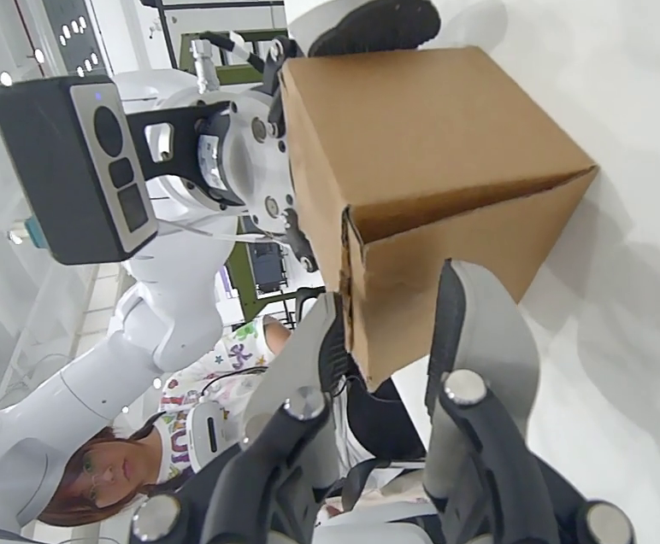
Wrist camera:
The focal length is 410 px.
Between point (3, 276) and the carton @ (426, 144), which is nearer the lens? Answer: The carton @ (426, 144).
Say how far point (597, 425) is from the carton @ (426, 144). Give it in metres. Round it. Answer: 0.12 m.
From the camera's point of view, how much farther is point (4, 37) than point (642, 518)? Give it in metres. Round it. Answer: 5.61 m.
is point (94, 376) more distant from the lens than point (597, 425) Answer: Yes.
How much is the distance from point (415, 100) to point (3, 276)? Give it in metres. Round it. Answer: 6.27 m.
